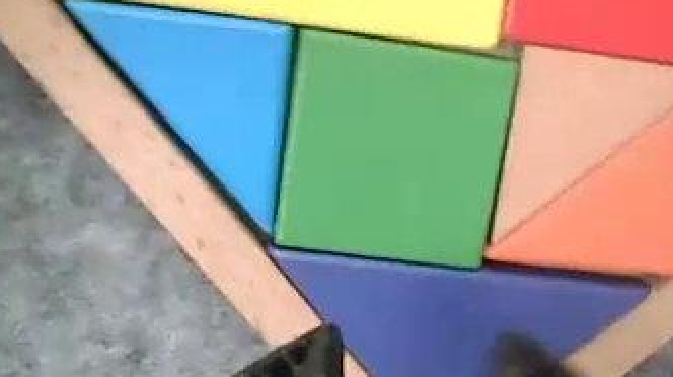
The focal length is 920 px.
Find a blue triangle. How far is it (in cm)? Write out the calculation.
Pixel: (209, 71)
Endpoints: (164, 117), (268, 24)
Size in pixels = √((268 - 164)² + (117 - 24)²) = 140 px
Real size ≈ 2.2 cm
Depth = focal length · real size / size in pixels = 920 · 2.2 / 140 = 14.5 cm
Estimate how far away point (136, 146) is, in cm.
14.9
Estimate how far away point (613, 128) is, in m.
0.154
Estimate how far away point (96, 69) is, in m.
0.145
